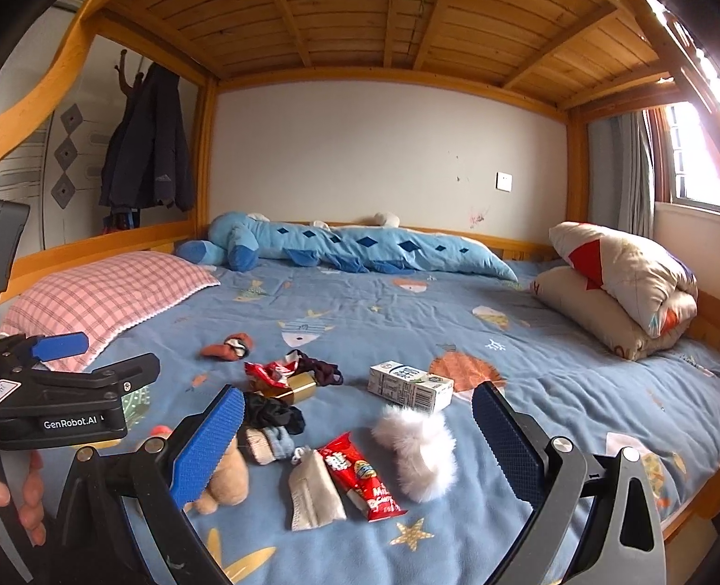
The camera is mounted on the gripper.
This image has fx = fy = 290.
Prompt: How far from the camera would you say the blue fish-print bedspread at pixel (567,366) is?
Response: Approximately 454 millimetres.

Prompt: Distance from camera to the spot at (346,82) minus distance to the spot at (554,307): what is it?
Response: Approximately 337 millimetres.

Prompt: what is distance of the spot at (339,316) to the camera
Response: Approximately 700 millimetres.

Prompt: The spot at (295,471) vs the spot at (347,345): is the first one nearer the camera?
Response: Yep.

